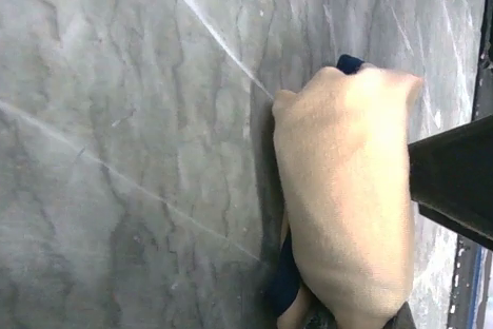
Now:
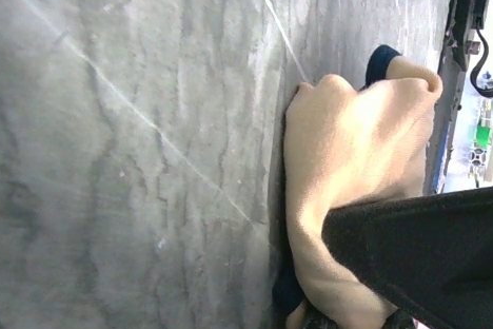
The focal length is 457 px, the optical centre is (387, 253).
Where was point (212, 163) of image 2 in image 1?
[216, 219]
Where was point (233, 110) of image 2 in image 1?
[232, 174]
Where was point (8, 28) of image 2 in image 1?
[44, 155]
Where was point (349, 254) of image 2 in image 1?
moved
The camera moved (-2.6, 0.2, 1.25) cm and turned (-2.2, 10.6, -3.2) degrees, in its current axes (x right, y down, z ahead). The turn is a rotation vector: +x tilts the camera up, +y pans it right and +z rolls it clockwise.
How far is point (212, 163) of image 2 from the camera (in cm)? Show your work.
Match in image 1: (216, 219)
Lens distortion: small
Corrected for the turn = (216, 219) rotated by (2.2, -10.6, 3.2) degrees = (113, 184)
Shift in x = 113 - 212 = -99 px
Pixels from centre = 113 - 387 = -274 px
Depth = (focal length * move right - pixels from centre * move ahead) / shift = (457 * (-2.6) - (-274) * 1.25) / (-99) = (-1188.2 - (-342.5)) / (-99) = -845.7 / (-99) = 8.5 cm
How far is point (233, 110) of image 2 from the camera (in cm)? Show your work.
Match in image 1: (232, 174)
Lens distortion: small
Corrected for the turn = (232, 174) rotated by (2.2, -10.6, 3.2) degrees = (134, 136)
Shift in x = 134 - 233 = -99 px
Pixels from centre = 134 - 387 = -253 px
Depth = (focal length * move right - pixels from centre * move ahead) / shift = (457 * (-2.6) - (-253) * 1.25) / (-99) = (-1188.2 - (-316.25)) / (-99) = -871.95 / (-99) = 8.8 cm
